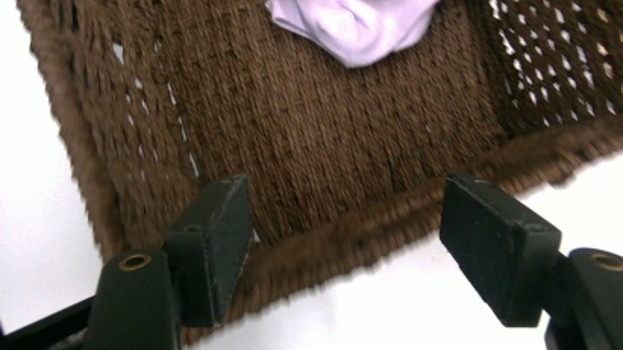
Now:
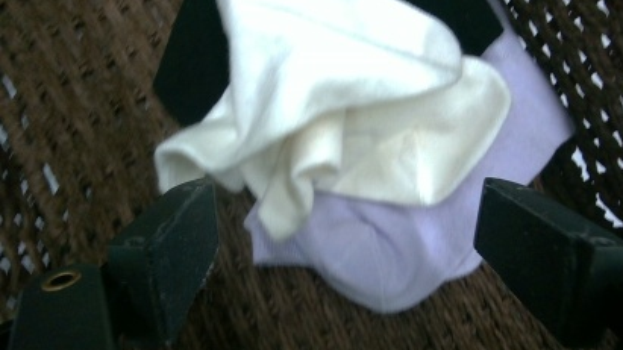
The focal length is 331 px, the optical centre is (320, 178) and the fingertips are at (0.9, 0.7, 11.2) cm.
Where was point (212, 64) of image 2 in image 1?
out of view
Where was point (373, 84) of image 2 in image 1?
out of view
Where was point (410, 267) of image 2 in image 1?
[372, 36]
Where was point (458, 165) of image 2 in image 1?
out of view
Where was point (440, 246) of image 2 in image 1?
[393, 28]
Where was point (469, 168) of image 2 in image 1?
out of view
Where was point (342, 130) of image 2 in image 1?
out of view
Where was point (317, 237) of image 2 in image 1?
[314, 6]
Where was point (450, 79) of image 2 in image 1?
out of view
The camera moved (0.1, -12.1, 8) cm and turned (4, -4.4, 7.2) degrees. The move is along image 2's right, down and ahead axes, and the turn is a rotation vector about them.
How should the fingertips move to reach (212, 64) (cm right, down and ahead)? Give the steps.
Match in image 1: out of view, so can't triangulate
Estimated depth: about 15.8 cm
Right of the camera = (x - centre x) * depth / focal length = (212 - 320) * 15.8 / 331 = -5.2 cm
Down from the camera = (y - centre y) * depth / focal length = (64 - 178) * 15.8 / 331 = -5.4 cm
Offset = (right, down, depth) - fingertips = (-5.2, -5.4, 15.8) - (0.9, 0.7, 11.2) = (-6.1, -6.1, 4.6) cm
Between the fingers? no
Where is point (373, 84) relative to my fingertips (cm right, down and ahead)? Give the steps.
Match in image 1: out of view, so can't triangulate
Estimated depth: about 12.5 cm
Right of the camera = (x - centre x) * depth / focal length = (373 - 320) * 12.5 / 331 = 2.0 cm
Down from the camera = (y - centre y) * depth / focal length = (84 - 178) * 12.5 / 331 = -3.5 cm
Offset = (right, down, depth) - fingertips = (2.0, -3.5, 12.5) - (0.9, 0.7, 11.2) = (1.1, -4.2, 1.3) cm
Between the fingers? no
